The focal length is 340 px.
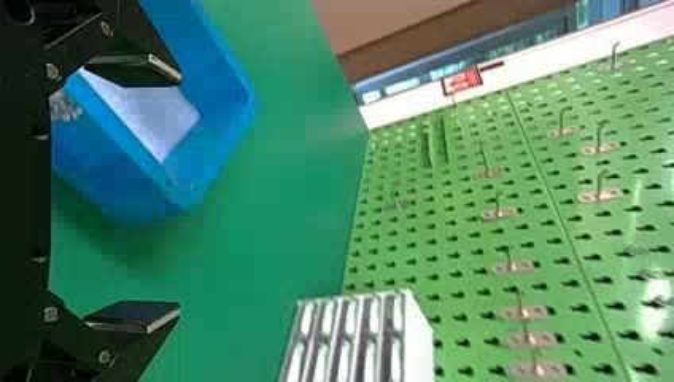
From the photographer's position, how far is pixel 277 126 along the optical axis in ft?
2.436

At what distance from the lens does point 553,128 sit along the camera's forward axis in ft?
3.056

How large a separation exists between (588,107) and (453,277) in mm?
634

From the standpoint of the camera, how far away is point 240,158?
60.8 centimetres

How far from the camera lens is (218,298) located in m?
0.496

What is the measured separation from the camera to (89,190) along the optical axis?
1.121ft

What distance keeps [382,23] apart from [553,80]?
1.698m

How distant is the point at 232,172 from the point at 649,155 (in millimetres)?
876

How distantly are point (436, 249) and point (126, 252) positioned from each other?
25.02 inches

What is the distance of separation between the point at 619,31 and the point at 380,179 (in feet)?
3.841

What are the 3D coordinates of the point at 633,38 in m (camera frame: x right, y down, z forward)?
(1.102, -0.580, 1.271)

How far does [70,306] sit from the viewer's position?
0.325m

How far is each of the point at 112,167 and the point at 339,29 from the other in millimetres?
2546

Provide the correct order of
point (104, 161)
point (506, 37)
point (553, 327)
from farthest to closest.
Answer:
point (506, 37) > point (553, 327) > point (104, 161)

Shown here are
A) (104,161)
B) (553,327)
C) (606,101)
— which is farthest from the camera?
(606,101)

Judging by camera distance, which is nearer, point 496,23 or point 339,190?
point 339,190

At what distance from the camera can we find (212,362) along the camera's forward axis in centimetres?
46.0

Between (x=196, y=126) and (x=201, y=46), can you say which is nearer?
(x=201, y=46)

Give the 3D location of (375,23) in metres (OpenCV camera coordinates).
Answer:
(0.271, -1.249, 2.496)

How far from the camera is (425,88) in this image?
65.99 inches

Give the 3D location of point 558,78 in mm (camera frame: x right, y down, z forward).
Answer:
(699, -367, 1081)

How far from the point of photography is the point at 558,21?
2.602 m

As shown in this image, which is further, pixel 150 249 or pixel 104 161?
pixel 150 249
